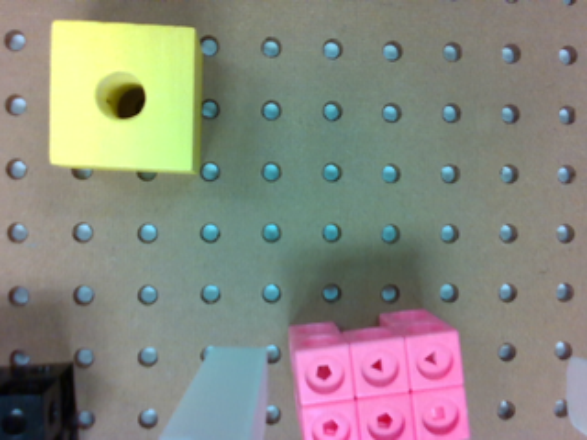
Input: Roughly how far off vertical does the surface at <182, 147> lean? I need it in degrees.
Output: 89
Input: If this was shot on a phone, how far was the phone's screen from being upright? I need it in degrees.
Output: 85
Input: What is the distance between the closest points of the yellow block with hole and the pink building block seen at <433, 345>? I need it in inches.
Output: 3.7
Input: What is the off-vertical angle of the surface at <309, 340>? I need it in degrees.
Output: 1
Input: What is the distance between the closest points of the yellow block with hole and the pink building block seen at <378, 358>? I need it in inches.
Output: 3.2
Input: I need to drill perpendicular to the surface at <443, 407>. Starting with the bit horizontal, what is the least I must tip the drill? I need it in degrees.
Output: 83
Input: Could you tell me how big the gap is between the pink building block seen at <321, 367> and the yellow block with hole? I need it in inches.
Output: 2.8
